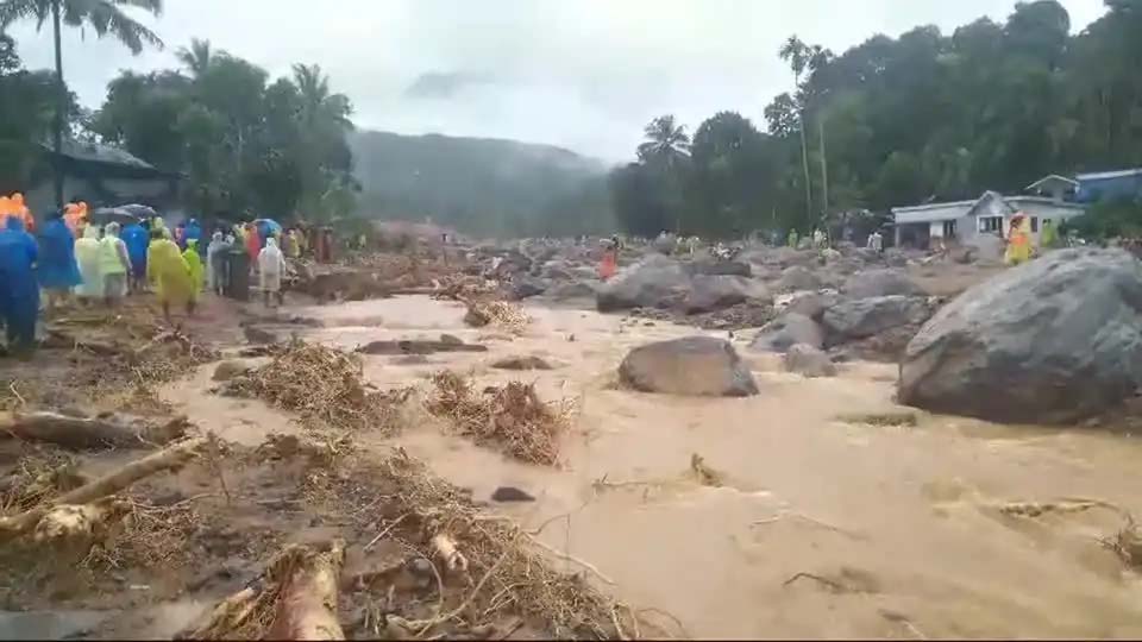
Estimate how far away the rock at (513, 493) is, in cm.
550.8
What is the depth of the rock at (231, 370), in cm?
890.2
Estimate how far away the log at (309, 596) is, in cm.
348.2
